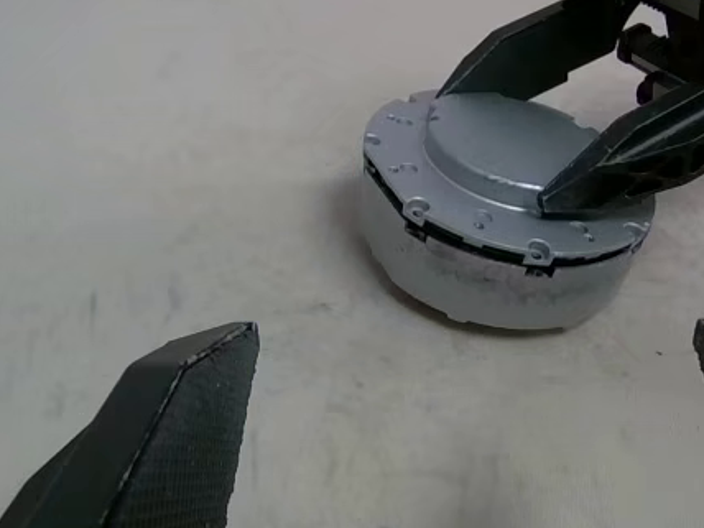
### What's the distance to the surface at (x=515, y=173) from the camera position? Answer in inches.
7.1 in.

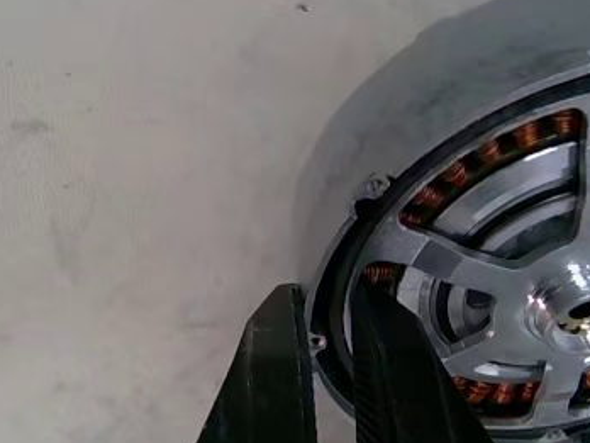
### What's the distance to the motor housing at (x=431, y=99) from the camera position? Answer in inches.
3.9 in.

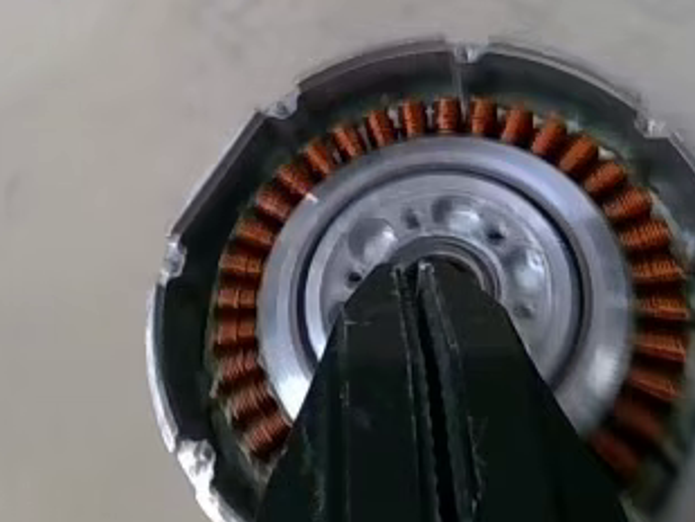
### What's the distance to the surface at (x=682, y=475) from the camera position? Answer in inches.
4.9 in.

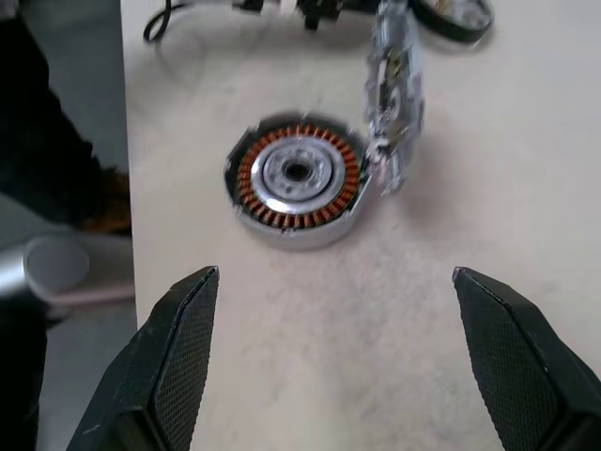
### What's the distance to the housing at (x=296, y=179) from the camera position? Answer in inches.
8.7 in.

